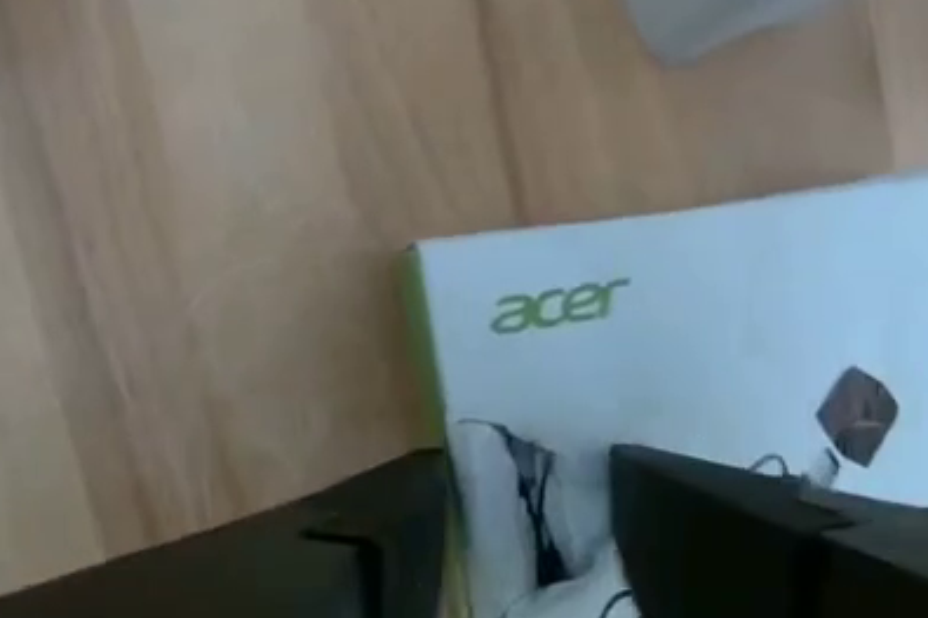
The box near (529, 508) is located 1.6 cm from the end effector's fingertips.
